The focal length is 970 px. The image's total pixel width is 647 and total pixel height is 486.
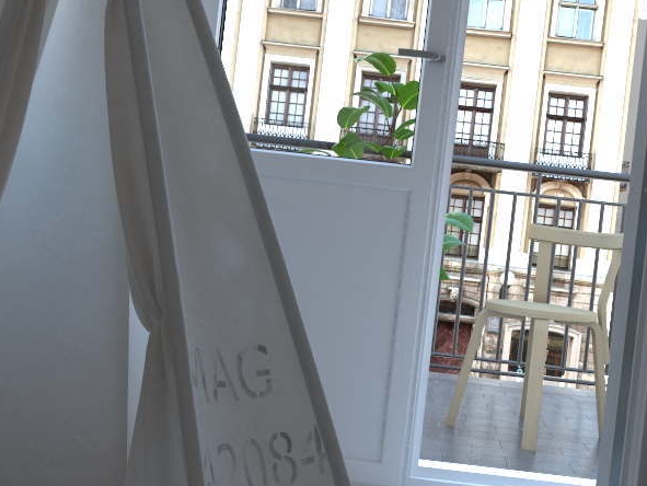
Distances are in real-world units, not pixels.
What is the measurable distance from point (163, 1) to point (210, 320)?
51cm

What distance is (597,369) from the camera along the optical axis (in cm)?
324

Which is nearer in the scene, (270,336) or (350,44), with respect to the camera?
(270,336)

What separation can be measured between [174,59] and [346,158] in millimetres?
847

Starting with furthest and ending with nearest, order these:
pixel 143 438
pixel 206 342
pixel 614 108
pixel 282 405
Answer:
pixel 614 108
pixel 282 405
pixel 206 342
pixel 143 438

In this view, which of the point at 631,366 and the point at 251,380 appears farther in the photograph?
the point at 631,366

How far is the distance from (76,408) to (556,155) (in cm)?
2311

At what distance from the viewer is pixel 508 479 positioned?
2321 millimetres

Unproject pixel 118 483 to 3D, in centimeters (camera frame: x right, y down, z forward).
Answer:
(-44, 52, 214)

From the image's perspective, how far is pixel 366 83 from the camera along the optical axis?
7.58 feet

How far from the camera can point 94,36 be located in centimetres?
170

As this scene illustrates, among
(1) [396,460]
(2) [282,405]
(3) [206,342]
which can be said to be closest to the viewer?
(3) [206,342]

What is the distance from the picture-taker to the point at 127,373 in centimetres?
205

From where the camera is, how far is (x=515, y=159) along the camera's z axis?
24.1m

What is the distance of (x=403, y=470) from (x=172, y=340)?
3.89ft

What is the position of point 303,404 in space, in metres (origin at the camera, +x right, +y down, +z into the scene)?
(-0.03, 0.25, 1.53)

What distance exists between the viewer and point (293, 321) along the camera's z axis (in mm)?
1530

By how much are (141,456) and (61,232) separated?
65 centimetres

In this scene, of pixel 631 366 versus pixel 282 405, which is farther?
pixel 631 366

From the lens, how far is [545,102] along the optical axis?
24.1m

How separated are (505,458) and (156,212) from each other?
187cm

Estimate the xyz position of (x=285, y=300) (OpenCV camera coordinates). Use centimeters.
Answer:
(-6, 9, 153)

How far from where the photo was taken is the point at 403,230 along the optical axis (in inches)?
90.5
